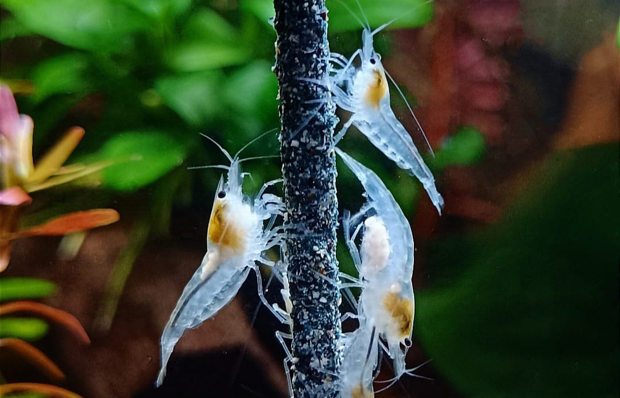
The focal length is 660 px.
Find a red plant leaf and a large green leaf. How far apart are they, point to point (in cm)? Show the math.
Red plant leaf: at (73, 223), depth: about 10.7 cm
Large green leaf: at (139, 159), depth: about 10.5 cm
Gap across the image: about 1.5 cm
Depth gap = 10.7 - 10.5 = 0.2 cm
Straight-line distance = sqrt(gap across the image^2 + depth gap^2) = sqrt(1.5^2 + 0.2^2) = 1.5 cm
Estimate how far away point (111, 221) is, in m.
0.107
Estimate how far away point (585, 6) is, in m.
0.109
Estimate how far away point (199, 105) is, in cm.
10.3
